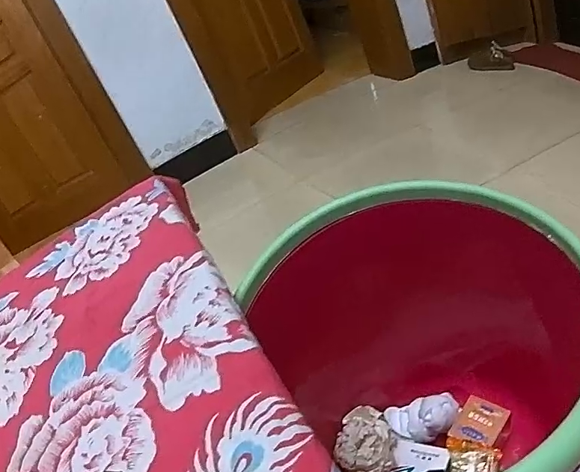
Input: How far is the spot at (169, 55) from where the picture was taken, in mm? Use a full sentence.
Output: Measured from the camera, the spot at (169, 55) is 1668 millimeters away.
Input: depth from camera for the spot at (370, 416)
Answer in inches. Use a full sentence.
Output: The depth of the spot at (370, 416) is 15.6 inches.
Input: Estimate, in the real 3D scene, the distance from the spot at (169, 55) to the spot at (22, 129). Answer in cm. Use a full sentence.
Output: Measured in 3D, the distance from the spot at (169, 55) to the spot at (22, 129) is 73.5 centimeters.
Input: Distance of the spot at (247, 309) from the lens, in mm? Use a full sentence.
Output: In camera coordinates, the spot at (247, 309) has a depth of 312 millimeters.
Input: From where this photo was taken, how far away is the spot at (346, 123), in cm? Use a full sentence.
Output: The camera is separated from the spot at (346, 123) by 186.8 centimeters.
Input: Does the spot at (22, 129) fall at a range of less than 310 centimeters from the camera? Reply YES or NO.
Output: YES.
